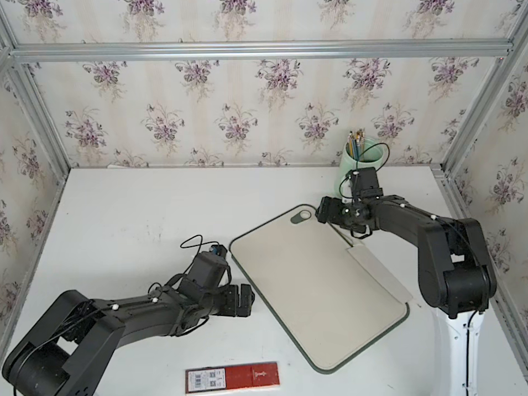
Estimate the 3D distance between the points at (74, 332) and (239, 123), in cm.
79.3
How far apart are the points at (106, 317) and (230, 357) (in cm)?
43.4
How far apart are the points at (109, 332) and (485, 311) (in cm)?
53.9
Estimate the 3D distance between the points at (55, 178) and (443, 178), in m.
1.19
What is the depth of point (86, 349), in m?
0.46
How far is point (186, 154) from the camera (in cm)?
123.5
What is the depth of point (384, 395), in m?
0.83
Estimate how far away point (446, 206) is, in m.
1.15
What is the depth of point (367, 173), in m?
0.89
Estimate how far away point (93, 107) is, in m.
1.12
